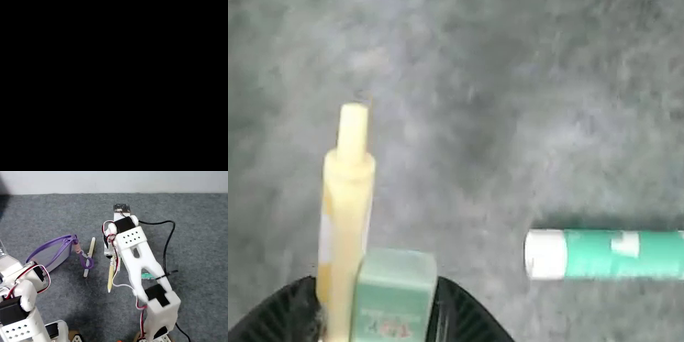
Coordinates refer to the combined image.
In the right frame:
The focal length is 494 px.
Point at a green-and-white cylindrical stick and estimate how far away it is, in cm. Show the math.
Position in the image: (630, 255)
Edges: (631, 231), (631, 277)
Apparent span = 277 - 231 = 46 px
True span: about 1.9 cm
Distance from the camera = focal length * true span / apparent span = 494 * 1.9 / 46 = 20.4 cm
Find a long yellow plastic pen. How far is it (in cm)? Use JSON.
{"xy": [347, 194], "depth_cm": 11.4}
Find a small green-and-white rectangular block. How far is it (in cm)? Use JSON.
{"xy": [389, 326], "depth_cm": 12.5}
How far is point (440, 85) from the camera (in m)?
0.195
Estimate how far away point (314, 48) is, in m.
0.194
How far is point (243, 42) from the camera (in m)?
0.194
